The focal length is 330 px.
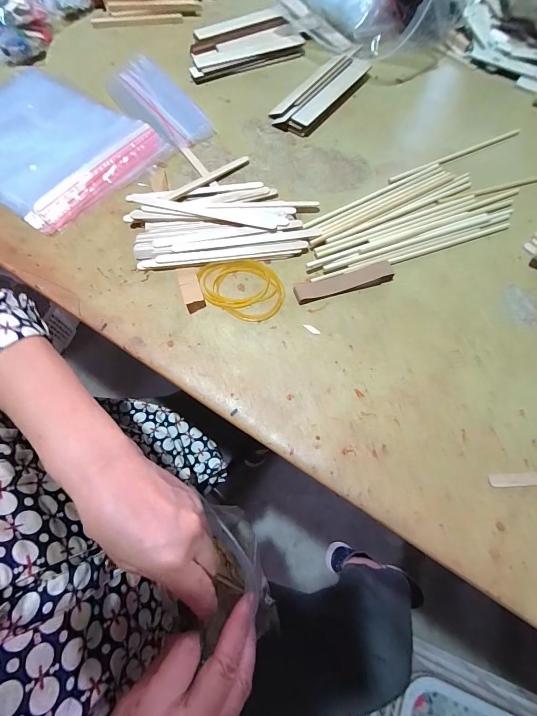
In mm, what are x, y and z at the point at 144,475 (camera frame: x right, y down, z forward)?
(-94, 89, 253)

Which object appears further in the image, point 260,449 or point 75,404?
point 260,449

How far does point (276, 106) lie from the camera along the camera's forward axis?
0.440 m

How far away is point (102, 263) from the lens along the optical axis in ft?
1.158

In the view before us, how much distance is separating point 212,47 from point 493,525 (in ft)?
2.194

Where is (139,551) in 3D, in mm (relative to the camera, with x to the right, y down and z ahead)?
(-88, 132, 228)

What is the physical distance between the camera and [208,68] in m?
0.473

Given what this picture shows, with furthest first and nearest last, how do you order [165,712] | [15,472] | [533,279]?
[533,279], [15,472], [165,712]

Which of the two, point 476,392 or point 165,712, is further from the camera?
point 476,392

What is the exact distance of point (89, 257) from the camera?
35.6cm

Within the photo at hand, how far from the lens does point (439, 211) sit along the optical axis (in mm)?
378

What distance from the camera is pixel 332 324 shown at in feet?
1.069

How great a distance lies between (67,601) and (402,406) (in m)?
0.292

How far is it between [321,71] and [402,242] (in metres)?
0.312

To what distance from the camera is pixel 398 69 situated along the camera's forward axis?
47.4 cm

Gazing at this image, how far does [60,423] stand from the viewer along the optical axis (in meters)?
0.248

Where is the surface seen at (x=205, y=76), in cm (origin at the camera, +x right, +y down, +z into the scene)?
(-8.9, -39.8, 47.3)

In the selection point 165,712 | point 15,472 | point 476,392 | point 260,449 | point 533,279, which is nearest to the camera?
point 165,712

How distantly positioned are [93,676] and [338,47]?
29.95 inches

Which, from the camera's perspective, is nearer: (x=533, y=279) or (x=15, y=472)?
(x=15, y=472)

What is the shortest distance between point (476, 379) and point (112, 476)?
0.316 m

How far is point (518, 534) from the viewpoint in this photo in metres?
0.254

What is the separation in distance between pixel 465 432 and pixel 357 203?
0.267m
